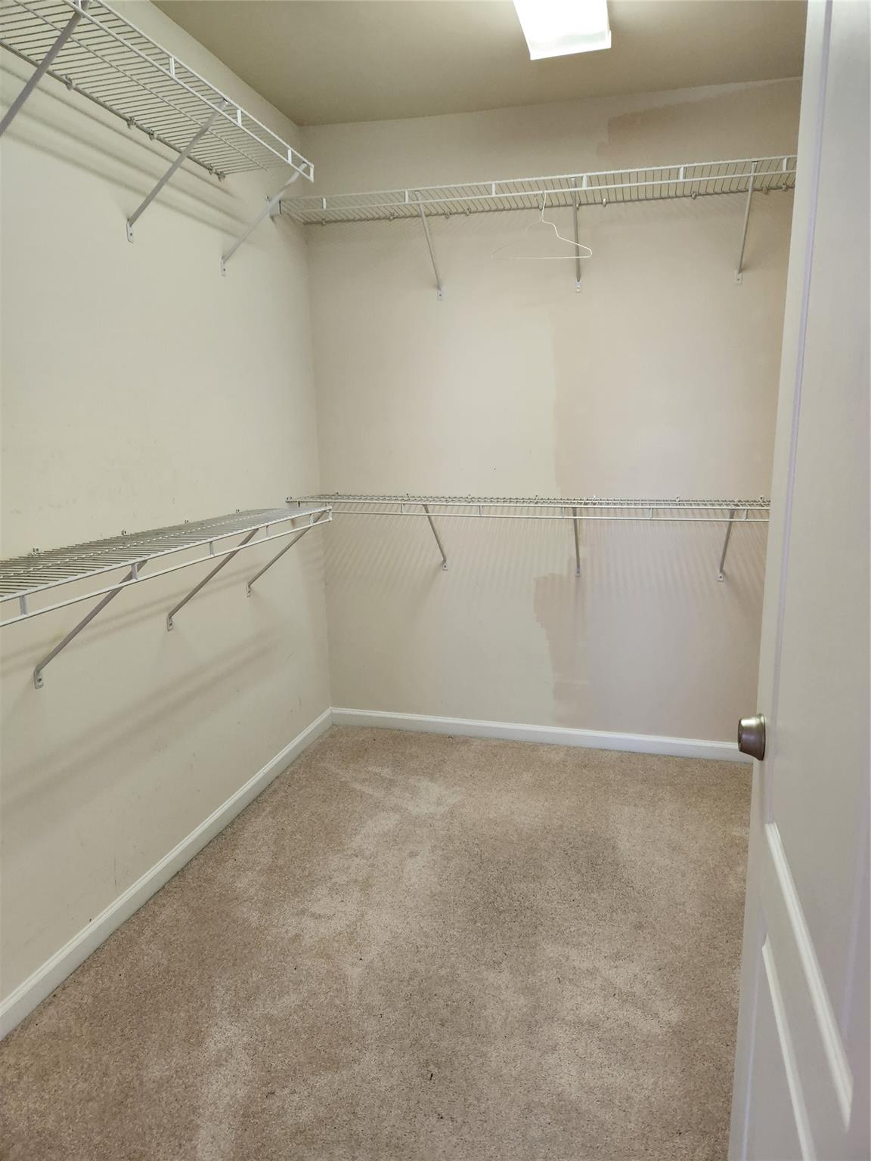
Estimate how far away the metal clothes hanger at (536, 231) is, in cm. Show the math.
Endpoints: (492, 250), (592, 250)
Actual span ~ 33.3 cm
Apparent span = 592 - 492 = 100 px
Focal length ~ 770 px
Depth = focal length * actual span / apparent span = 770 * 33.3 / 100 = 256.4 cm
